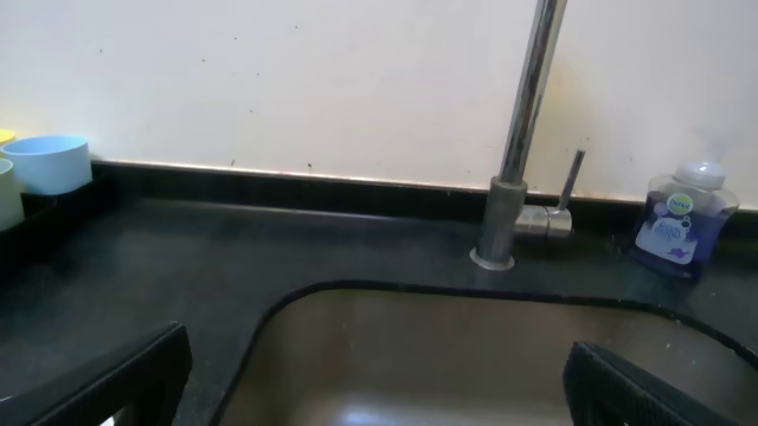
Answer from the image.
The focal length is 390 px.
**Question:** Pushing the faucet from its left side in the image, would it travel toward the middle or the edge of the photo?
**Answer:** The edge.

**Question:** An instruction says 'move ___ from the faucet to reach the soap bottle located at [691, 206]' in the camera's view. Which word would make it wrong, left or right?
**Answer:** Left.

